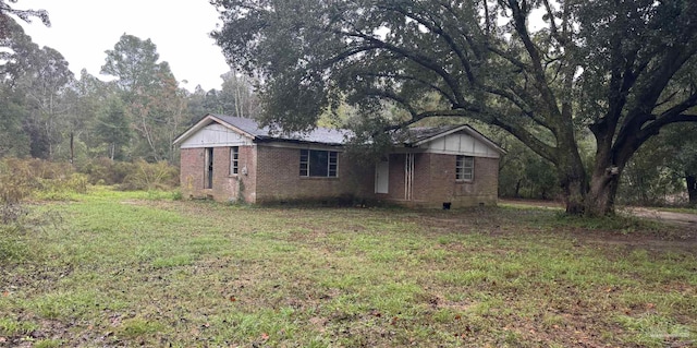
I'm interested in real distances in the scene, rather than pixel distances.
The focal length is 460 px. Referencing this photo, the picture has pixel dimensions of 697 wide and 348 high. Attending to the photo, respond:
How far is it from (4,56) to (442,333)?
4464cm

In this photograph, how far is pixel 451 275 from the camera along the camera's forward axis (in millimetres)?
6352

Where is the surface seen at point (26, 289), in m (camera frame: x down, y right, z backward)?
(1.36, -3.78, -5.40)

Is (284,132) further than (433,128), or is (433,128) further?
(433,128)

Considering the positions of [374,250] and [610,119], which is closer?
[374,250]

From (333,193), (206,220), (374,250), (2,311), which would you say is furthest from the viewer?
(333,193)

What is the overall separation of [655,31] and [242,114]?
3588 cm

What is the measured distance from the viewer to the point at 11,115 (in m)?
34.7

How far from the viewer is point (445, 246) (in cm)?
898

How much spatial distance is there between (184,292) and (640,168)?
24323mm

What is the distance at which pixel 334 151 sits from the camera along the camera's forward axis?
19.3 meters

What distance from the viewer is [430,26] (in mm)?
12891

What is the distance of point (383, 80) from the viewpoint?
15938 mm

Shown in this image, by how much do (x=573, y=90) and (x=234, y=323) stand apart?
1121 centimetres

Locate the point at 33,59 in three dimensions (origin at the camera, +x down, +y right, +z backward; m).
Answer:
(-10.18, -28.08, -40.97)

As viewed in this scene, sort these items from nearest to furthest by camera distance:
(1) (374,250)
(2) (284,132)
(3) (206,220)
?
(1) (374,250) < (3) (206,220) < (2) (284,132)

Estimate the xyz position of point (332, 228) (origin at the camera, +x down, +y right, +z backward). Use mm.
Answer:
(1346, -390, -11367)

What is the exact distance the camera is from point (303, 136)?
18203mm

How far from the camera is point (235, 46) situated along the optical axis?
45.0ft

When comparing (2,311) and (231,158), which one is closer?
(2,311)

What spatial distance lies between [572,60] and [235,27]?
29.6 ft

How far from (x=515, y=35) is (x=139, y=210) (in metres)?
13.3

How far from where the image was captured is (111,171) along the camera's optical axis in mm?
28812
